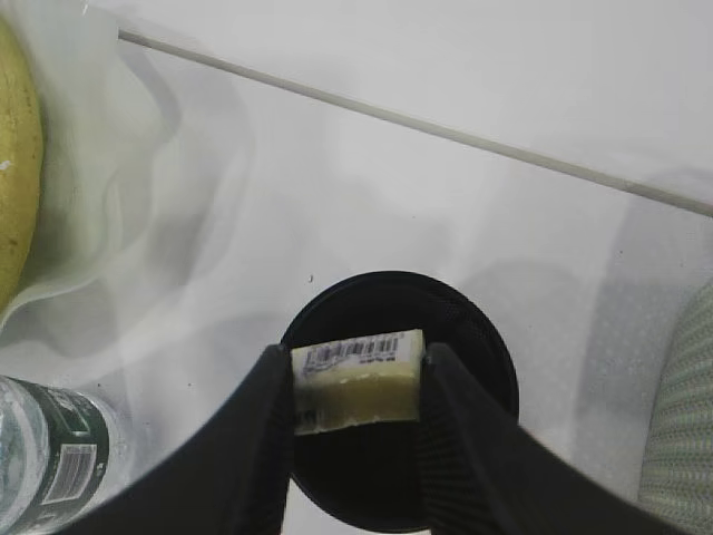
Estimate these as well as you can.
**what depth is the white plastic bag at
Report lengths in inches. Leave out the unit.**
12.4

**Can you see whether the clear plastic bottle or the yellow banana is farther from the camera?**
yellow banana

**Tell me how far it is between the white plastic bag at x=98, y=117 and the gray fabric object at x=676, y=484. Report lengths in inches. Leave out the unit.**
13.1

